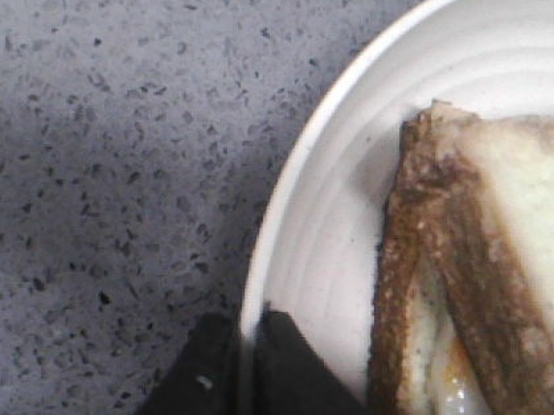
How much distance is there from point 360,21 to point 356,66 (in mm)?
39

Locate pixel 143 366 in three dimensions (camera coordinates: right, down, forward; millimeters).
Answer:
(-27, 32, 129)

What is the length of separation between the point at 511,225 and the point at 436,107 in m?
0.036

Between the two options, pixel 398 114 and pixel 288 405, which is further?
pixel 398 114

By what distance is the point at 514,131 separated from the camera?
0.120 m

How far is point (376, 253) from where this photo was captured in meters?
0.149

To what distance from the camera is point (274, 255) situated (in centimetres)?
12.0

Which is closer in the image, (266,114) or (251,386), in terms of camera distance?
(251,386)

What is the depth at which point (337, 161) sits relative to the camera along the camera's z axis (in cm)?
14.3

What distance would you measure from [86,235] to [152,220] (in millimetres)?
14

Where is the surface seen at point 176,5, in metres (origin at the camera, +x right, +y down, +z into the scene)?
(-0.023, -0.045, 0.144)

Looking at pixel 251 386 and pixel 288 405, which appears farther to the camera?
pixel 251 386

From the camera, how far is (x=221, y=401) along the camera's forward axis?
0.092 meters

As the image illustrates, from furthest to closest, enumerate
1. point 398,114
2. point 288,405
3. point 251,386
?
point 398,114 > point 251,386 > point 288,405

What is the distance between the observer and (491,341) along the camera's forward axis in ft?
0.373

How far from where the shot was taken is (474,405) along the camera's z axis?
12.8 cm

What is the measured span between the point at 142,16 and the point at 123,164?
3.4cm

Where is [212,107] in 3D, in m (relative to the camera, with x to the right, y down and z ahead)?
(-0.014, -0.022, 0.144)

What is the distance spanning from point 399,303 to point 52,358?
70 millimetres

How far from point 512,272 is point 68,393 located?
0.275 ft

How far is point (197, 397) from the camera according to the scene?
8.8 centimetres

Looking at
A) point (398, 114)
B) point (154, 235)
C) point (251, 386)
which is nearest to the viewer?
point (251, 386)

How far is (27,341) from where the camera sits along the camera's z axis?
122 millimetres
